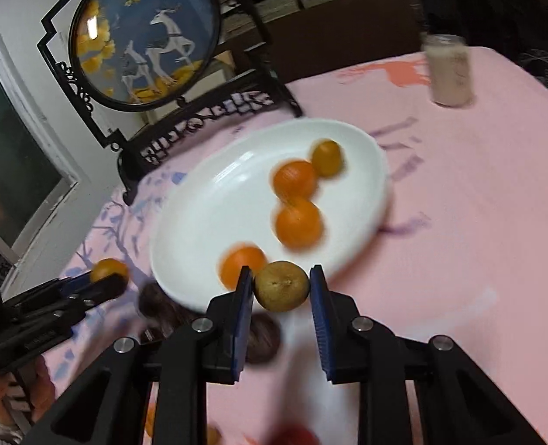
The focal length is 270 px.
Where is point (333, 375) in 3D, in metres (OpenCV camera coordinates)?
(0.016, 0.042, 0.064)

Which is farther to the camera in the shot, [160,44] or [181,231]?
[160,44]

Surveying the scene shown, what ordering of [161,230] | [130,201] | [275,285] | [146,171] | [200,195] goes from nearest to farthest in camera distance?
1. [275,285]
2. [161,230]
3. [200,195]
4. [130,201]
5. [146,171]

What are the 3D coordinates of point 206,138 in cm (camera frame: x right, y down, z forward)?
(-14.3, -17.3, 52.8)

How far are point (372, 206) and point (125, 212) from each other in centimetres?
47.0

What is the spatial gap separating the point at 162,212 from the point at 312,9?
99.8 centimetres

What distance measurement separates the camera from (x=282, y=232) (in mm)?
212

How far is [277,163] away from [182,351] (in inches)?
11.38

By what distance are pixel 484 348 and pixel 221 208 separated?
0.29 metres

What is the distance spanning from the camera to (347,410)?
0.13 metres

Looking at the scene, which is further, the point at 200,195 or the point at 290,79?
the point at 290,79

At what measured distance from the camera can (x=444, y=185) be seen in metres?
0.20

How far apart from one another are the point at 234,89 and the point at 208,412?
48.7 cm

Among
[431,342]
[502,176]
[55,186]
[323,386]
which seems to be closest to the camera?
[431,342]

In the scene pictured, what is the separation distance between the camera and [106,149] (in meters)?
1.21

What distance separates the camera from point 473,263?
14.9 cm

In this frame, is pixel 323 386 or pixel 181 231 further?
pixel 181 231

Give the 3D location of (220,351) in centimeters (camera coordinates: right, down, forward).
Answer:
(-1.6, 3.8, 7.1)

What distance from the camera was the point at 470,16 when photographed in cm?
53.5

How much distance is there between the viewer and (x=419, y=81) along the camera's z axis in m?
0.35

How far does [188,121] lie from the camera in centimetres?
48.4

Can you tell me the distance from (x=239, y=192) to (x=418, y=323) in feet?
0.81

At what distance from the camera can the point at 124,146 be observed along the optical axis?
1.597ft
